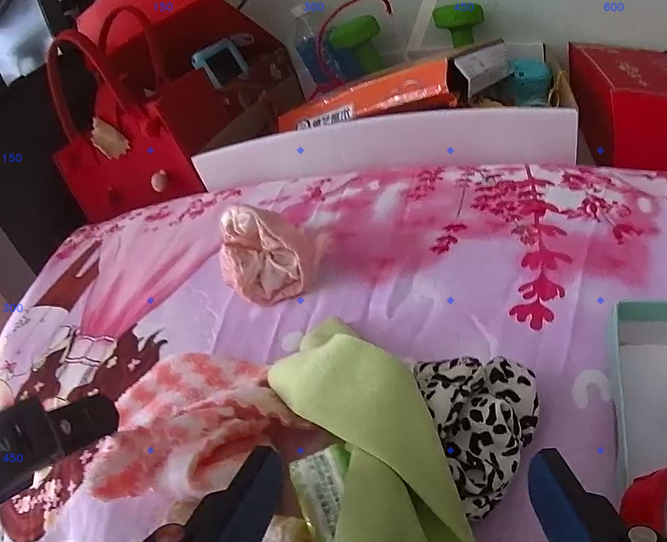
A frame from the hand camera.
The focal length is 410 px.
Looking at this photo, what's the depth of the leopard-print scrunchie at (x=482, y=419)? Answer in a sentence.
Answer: It's about 132 mm away.
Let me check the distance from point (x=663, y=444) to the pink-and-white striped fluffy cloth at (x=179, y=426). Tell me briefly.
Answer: Best guess: 201 mm.
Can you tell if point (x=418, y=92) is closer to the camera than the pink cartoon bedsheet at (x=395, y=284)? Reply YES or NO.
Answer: NO
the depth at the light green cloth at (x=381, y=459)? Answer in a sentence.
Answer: It's 114 mm away.
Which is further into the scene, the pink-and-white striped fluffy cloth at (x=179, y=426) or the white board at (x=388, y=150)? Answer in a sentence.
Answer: The white board is further.
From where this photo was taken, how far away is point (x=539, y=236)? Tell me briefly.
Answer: Somewhere near 240 mm.
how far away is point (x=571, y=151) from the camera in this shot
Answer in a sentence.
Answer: The camera is 310 mm from point (x=571, y=151).
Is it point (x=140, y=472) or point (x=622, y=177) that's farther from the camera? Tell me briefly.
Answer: Probably point (x=622, y=177).
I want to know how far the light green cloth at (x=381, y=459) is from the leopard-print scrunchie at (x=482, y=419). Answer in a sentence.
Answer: The distance is about 43 mm.
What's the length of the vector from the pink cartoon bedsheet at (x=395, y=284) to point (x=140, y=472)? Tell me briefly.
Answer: ~173 mm
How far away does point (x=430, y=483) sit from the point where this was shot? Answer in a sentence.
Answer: I'd estimate 110 mm.
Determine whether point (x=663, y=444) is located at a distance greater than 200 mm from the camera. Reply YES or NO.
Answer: NO
